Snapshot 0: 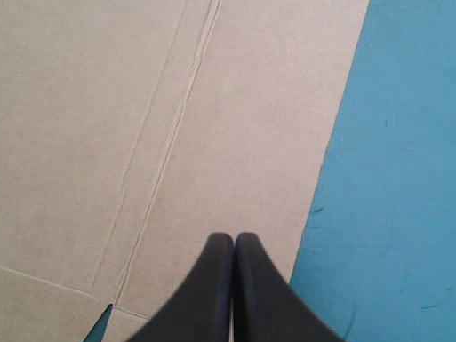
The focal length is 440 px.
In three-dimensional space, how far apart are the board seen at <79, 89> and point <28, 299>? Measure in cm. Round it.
13 cm.
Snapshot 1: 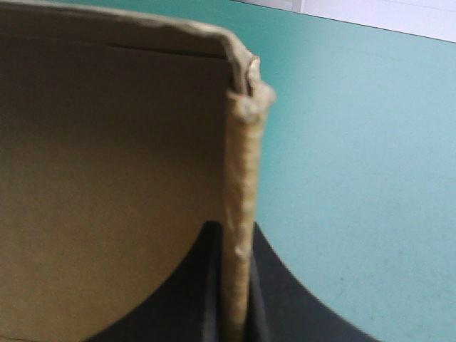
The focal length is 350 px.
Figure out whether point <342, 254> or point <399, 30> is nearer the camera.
Point <342, 254>.
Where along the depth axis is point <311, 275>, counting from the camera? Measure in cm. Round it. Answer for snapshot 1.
24 cm.
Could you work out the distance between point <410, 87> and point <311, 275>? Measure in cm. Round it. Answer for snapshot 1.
22 cm.
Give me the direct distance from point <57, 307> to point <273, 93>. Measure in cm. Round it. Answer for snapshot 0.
19 cm.
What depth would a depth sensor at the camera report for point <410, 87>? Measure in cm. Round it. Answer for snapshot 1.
35 cm.
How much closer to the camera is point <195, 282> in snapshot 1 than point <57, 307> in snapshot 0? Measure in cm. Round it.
19 cm.
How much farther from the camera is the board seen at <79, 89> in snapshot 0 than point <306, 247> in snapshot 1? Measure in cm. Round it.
4 cm.
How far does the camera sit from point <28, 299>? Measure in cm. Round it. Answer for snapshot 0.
27 cm.
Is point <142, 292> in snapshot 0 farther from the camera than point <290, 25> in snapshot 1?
No.
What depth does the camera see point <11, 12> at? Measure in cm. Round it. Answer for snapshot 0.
30 cm.
